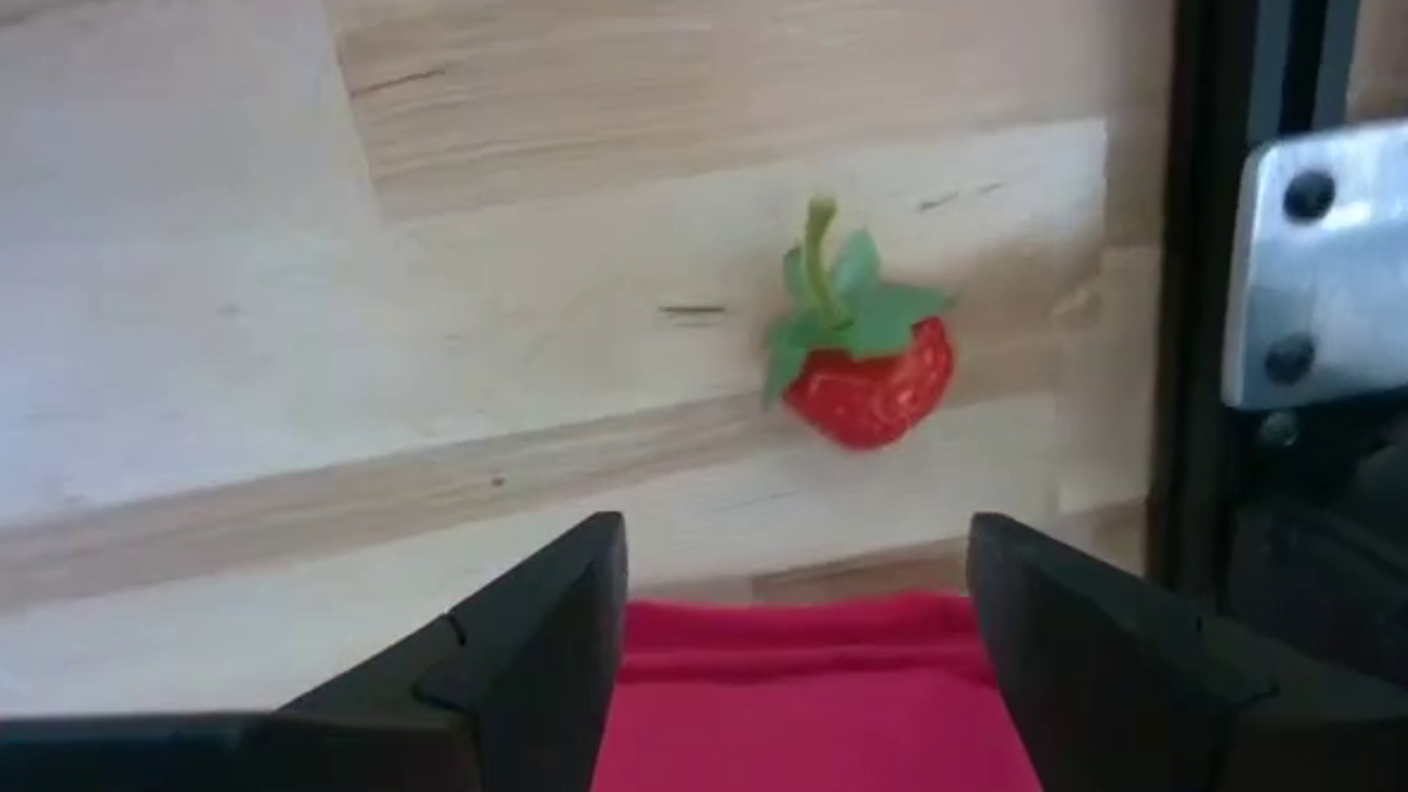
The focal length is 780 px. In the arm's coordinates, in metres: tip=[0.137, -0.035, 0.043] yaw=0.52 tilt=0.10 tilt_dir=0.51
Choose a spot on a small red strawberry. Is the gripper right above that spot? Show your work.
Small red strawberry: pixel (862, 357)
Going straight down, the gripper lands at: (770, 409)
Offset right in the image ≈ 0.013 m
Offset up in the image ≈ 0.018 m
Image right, in the arm's axes = (cos(yaw), sin(yaw)) = (cos(0.52), sin(0.52)) = (0.868, 0.497)
Image up, in the arm's axes = (-sin(yaw), cos(yaw)) = (-0.497, 0.868)
Move = offset right × image right + offset up × image up = 0.013 × (0.868, 0.497) + 0.018 × (-0.497, 0.868) = (0.002, 0.022) m
Target = tip + move = (0.137, -0.035) + (0.002, 0.022) = (0.139, -0.013) m
Length of the move = √(0.002² + 0.022²) = 0.022 m
Lined up (within 0.02 m)? 0.022 ≥ 0.02, so no
